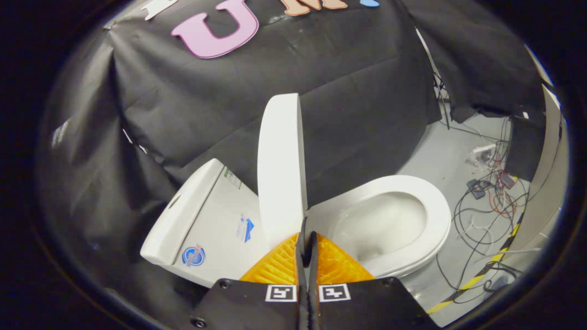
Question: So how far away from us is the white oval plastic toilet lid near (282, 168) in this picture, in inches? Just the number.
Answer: 5.3

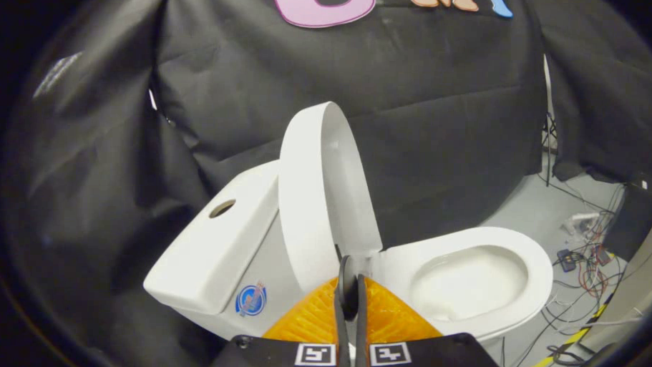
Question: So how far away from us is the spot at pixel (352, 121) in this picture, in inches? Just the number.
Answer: 23.9

